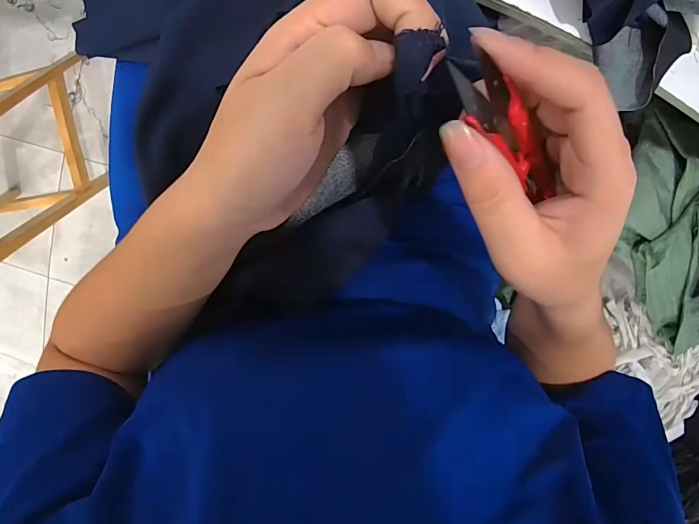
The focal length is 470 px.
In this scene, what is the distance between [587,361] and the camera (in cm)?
29.5

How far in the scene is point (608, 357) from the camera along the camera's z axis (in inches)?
12.35

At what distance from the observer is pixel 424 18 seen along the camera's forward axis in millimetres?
140

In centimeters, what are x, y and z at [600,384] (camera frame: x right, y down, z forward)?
(19.7, 9.7, 31.6)

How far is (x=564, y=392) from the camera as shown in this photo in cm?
31.1

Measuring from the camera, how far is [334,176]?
0.874 feet

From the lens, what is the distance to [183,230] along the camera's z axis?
0.19m

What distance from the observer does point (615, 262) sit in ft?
3.44

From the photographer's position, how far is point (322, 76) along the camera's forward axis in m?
0.14

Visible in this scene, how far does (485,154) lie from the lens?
0.16 m
